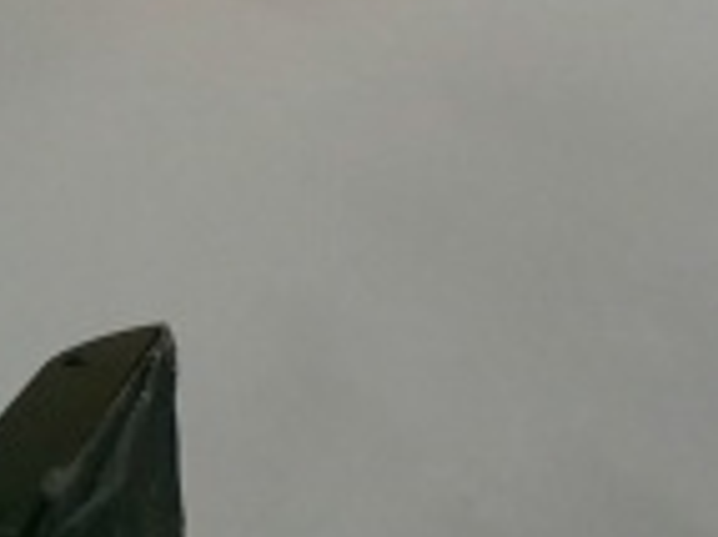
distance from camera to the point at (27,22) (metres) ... 0.226
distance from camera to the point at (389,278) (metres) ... 0.180
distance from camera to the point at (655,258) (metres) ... 0.176
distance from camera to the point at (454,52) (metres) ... 0.208
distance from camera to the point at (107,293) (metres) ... 0.185
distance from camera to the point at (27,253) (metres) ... 0.192
